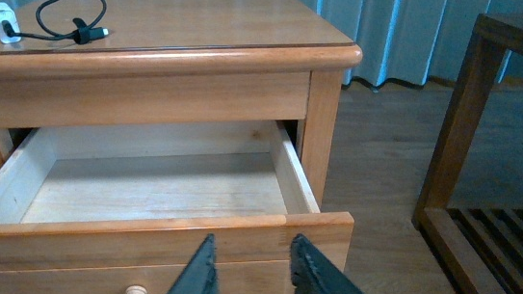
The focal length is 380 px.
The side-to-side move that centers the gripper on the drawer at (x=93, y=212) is 6 inches to the left.
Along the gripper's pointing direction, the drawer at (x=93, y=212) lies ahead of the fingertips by 12 inches.
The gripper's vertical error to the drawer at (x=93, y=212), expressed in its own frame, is 9 inches down.
